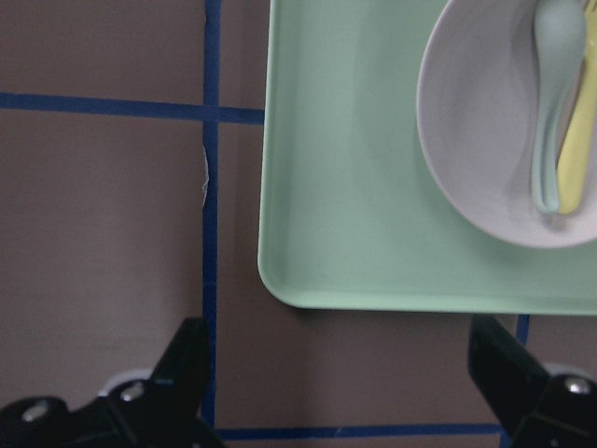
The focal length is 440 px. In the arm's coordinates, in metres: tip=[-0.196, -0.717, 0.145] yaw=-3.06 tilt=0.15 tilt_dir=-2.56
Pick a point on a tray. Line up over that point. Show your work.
Tray: at (361, 232)
Where the gripper would land: (299, 251)
Gap right in the image ≈ 0.044 m
Gap up in the image ≈ 0.011 m
Image right, in the arm's axes = (cos(yaw), sin(yaw)) = (cos(-3.06), sin(-3.06)) = (-0.997, -0.082)
Image up, in the arm's axes = (-sin(yaw), cos(yaw)) = (0.082, -0.997)
Move = gap right × image right + gap up × image up = 0.044 × (-0.997, -0.082) + 0.011 × (0.082, -0.997) = (-0.043, -0.015) m
New position = tip + move = (-0.196, -0.717) + (-0.043, -0.015) = (-0.239, -0.732) m
Distance to move = √((-0.043)² + (-0.015)²) = 0.046 m
Already lined up (within 0.02 m)? 0.046 ≥ 0.02, so no
